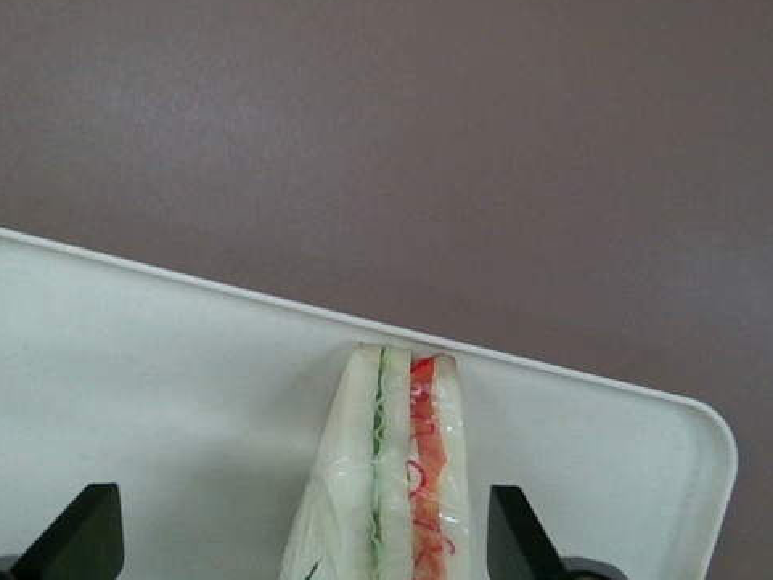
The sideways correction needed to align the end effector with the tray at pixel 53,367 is 11.8 centimeters left.
